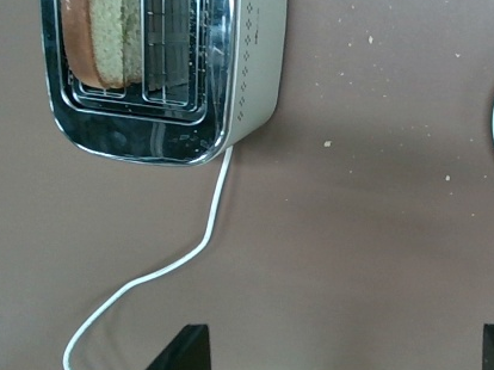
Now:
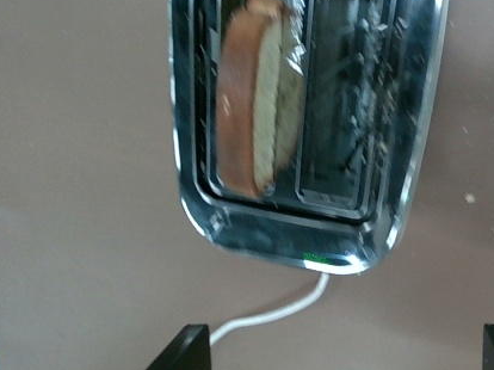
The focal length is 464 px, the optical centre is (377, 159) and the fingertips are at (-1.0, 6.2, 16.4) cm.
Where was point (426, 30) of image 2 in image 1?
out of view
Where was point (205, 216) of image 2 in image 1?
[71, 122]
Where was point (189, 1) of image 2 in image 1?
out of view
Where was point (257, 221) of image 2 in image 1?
[113, 122]
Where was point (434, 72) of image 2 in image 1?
out of view
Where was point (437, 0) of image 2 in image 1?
out of view
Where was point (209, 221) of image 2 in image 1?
[74, 127]
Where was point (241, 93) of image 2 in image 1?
out of view
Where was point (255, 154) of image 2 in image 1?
[96, 46]
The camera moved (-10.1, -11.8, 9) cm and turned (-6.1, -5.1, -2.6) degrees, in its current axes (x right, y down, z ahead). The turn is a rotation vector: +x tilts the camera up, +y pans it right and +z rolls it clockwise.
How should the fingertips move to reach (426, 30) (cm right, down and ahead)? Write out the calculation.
Same point in image 1: out of view, so can't triangulate
Estimated depth ≈ 24.1 cm
Right of the camera = (x - centre x) × depth / focal length = (426 - 377) × 24.1 / 464 = 2.5 cm
Down from the camera = (y - centre y) × depth / focal length = (30 - 159) × 24.1 / 464 = -6.7 cm
Offset = (right, down, depth) - fingertips = (2.5, -6.7, 24.1) - (-1.0, 6.2, 16.4) = (3.5, -12.9, 7.7) cm
Between the fingers? no
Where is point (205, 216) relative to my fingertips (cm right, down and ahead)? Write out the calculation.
Same point in image 1: (71, 122)
Lens distortion: small
Without the rotation = (71, 122) rotated by (6.1, 5.1, 2.6) degrees = (126, 62)
Shift in y = 62 - 216 = -154 px
Pixels from centre = 62 - 159 = -97 px
Depth = (focal length × move down - pixels from centre × move ahead) / shift = (464 × (-11.8) - (-97) × 9) / (-154) = (-5475.2 - (-873)) / (-154) = -4602.2 / (-154) = 29.9 cm
Right of the camera = (x - centre x) × depth / focal length = (205 - 377) × 29.9 / 464 = -11.1 cm
Down from the camera = (y - centre y) × depth / focal length = (216 - 159) × 29.9 / 464 = 3.7 cm
Offset = (right, down, depth) - fingertips = (-11.1, 3.7, 29.9) - (-1.0, 6.2, 16.4) = (-10.1, -2.5, 13.5) cm
Between the fingers? no
